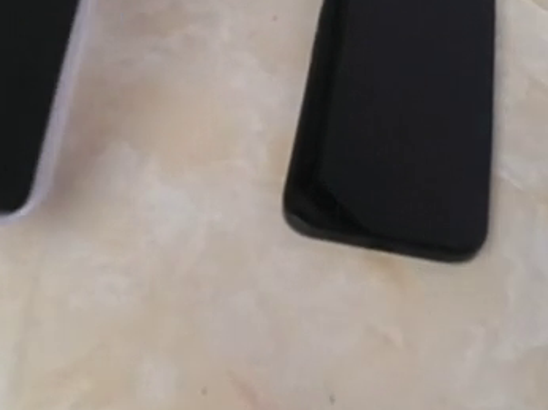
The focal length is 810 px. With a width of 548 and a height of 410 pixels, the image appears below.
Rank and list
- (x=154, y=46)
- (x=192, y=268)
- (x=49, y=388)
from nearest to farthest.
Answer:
(x=49, y=388) < (x=192, y=268) < (x=154, y=46)

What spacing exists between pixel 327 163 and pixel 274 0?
88 millimetres

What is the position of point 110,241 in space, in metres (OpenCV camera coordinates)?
(-0.055, 0.012, 0.268)

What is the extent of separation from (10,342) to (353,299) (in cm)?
11.1

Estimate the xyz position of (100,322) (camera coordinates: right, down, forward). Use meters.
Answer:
(-0.055, 0.037, 0.253)

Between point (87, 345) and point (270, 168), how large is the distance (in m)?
0.09

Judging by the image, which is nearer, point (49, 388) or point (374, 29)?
point (49, 388)

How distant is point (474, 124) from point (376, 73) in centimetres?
4.2

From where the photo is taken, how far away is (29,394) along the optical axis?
0.24m

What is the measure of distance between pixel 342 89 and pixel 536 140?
7.7 centimetres

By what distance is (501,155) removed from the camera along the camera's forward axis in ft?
0.98

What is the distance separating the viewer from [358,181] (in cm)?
28.0

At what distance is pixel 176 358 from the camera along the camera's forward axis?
24.8cm

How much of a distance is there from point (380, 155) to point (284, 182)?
0.04 metres

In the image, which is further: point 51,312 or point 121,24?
point 121,24

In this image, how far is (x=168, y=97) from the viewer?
0.989 feet

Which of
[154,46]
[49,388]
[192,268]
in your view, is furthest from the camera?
[154,46]

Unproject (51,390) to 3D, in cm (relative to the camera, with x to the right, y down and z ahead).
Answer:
(-6.8, 5.7, 24.0)

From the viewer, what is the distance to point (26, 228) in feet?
0.88

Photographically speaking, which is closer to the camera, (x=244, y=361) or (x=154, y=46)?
(x=244, y=361)

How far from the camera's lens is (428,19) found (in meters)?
0.32

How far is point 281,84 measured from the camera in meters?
0.31

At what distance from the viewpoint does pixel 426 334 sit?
0.26 m
